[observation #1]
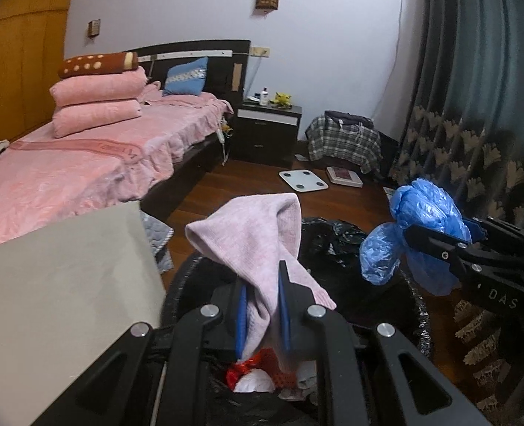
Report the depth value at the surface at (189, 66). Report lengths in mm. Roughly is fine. 1600
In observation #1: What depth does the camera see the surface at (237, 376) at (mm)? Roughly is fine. 257
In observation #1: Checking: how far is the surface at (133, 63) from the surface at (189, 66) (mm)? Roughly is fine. 765
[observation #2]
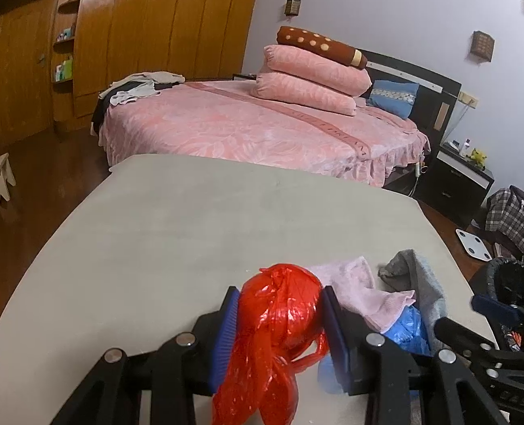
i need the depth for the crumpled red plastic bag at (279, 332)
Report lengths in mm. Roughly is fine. 102
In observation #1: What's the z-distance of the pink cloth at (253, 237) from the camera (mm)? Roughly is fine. 114
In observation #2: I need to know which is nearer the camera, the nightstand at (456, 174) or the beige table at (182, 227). beige table
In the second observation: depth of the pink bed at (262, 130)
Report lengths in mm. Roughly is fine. 791
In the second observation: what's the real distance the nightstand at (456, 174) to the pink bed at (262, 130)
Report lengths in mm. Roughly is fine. 1497
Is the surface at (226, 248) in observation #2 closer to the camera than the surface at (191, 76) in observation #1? Yep.
